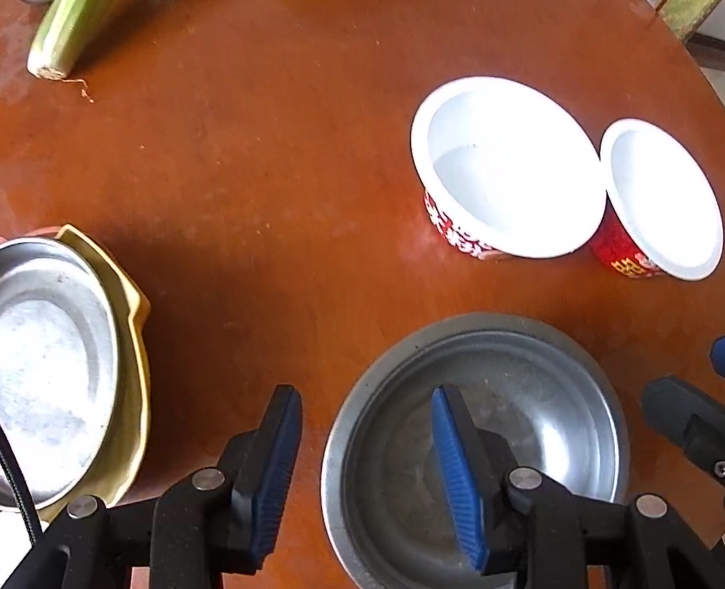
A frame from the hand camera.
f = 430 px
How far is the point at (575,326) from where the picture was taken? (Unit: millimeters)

231 mm

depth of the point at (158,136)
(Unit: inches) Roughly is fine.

9 in

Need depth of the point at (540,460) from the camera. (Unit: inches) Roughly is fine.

8 in

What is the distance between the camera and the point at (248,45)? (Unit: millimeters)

268 mm

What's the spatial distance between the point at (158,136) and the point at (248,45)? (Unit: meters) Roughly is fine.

0.10 m

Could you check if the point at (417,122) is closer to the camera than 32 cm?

Yes

